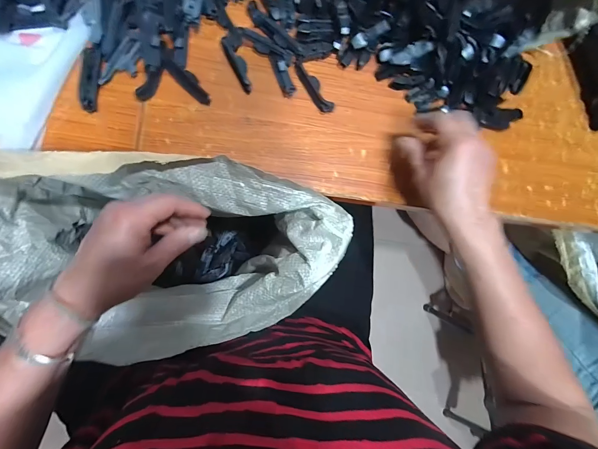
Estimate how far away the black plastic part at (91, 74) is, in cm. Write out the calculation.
Endpoints: (93, 44), (88, 112)
True size ≈ 7.8 cm
Apparent size = √((93 − 88)² + (112 − 44)²) = 68 px
Focal length ≈ 300 px
Depth = focal length × true size ÷ apparent size = 300 × 7.8 ÷ 68 = 34.4 cm
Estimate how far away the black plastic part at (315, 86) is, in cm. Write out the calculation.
Endpoints: (296, 61), (329, 112)
True size ≈ 8.0 cm
Apparent size = √((329 − 296)² + (112 − 61)²) = 61 px
Depth = focal length × true size ÷ apparent size = 300 × 8.0 ÷ 61 = 39.3 cm
